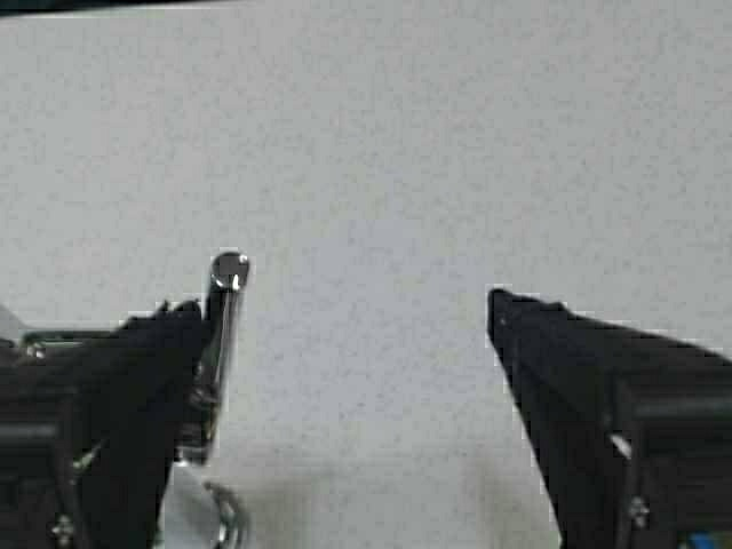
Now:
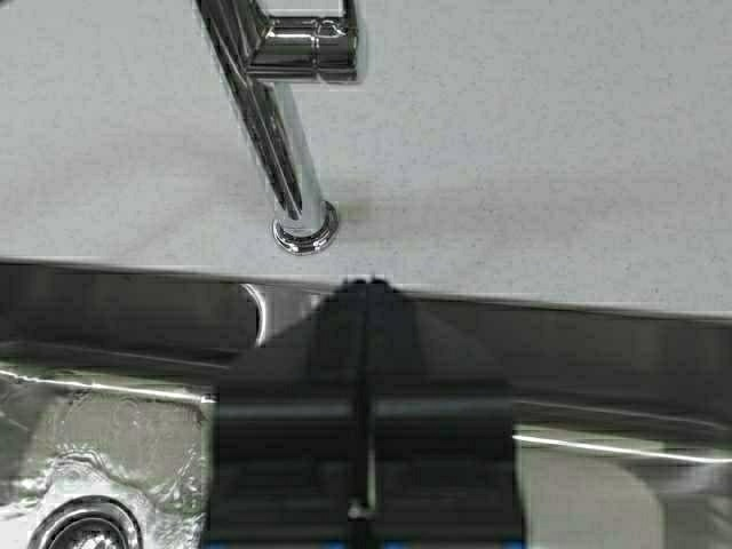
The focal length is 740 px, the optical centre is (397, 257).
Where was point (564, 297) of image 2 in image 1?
out of view
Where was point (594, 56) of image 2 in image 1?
[523, 210]
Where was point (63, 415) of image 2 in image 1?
out of view
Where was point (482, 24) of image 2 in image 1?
[360, 174]
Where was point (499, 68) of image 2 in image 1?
[389, 242]
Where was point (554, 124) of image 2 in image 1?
[478, 330]
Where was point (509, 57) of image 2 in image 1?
[403, 224]
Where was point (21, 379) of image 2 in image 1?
out of view
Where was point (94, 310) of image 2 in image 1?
out of view
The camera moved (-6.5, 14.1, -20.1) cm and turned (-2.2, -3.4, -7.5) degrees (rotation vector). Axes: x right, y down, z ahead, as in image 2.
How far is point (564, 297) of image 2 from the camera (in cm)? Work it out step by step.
In image 1: out of view, so can't triangulate
Depth by eye ≈ 51.9 cm
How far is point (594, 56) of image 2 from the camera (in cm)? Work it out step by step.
In image 1: (523, 210)
Lens distortion: small
Without the rotation = (523, 210) rotated by (2.2, 3.4, 7.5) degrees = (576, 201)
Shift in y = 201 - 56 = 145 px
Pixels from centre = 201 - 257 = -56 px
Depth = (focal length * move down - pixels from centre * move ahead) / shift = (740 * 14.1 - (-56) * (-20.1)) / 145 = (10434 - 1125.6) / 145 = 9308.4 / 145 = 64.2 cm
